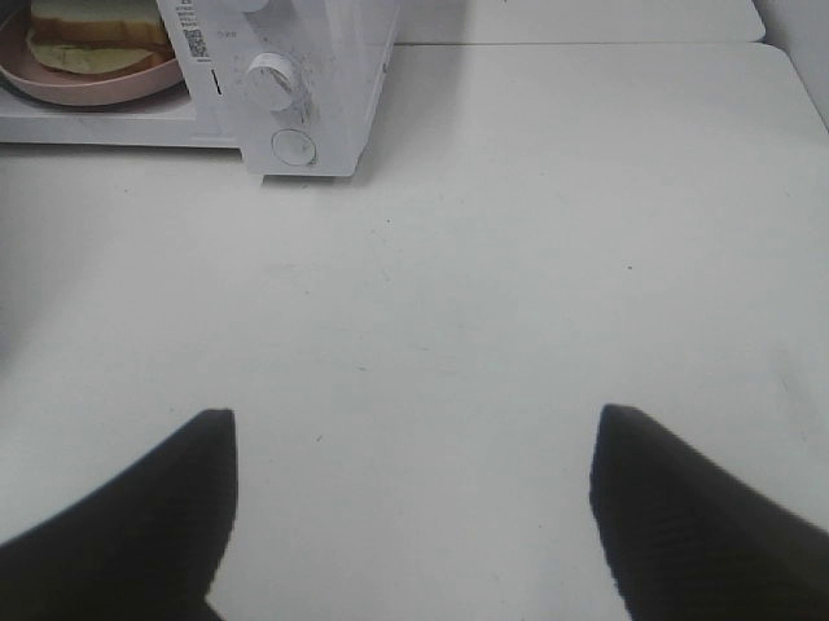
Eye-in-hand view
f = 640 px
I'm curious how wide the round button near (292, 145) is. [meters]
0.035 meters
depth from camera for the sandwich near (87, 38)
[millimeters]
583 millimeters
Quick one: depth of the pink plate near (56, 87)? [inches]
21.3 inches
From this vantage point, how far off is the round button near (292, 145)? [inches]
20.4 inches
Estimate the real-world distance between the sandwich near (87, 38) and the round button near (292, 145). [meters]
0.231 meters
